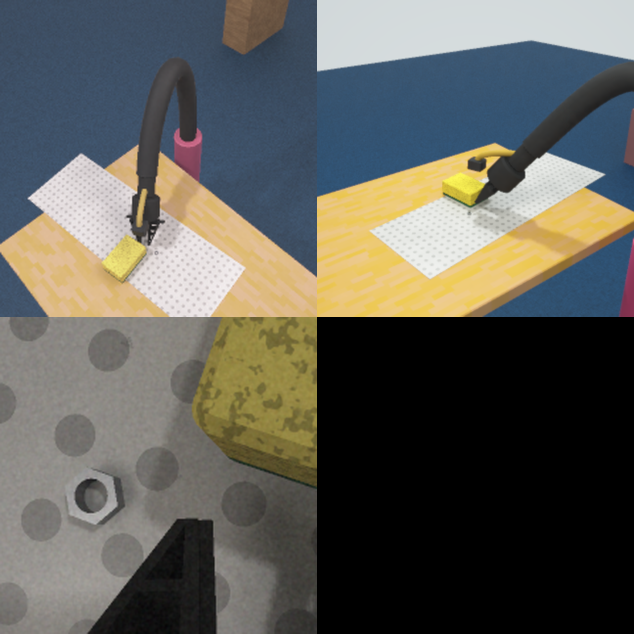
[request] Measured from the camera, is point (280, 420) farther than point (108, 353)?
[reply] No
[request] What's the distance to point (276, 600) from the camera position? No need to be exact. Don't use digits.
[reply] Ten centimetres
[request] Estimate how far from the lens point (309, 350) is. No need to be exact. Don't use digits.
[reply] Six centimetres
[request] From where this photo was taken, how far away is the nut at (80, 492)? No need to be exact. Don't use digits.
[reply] Ten centimetres
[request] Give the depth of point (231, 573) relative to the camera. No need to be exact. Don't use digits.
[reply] Ten centimetres
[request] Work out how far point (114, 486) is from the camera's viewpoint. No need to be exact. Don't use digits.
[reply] Ten centimetres
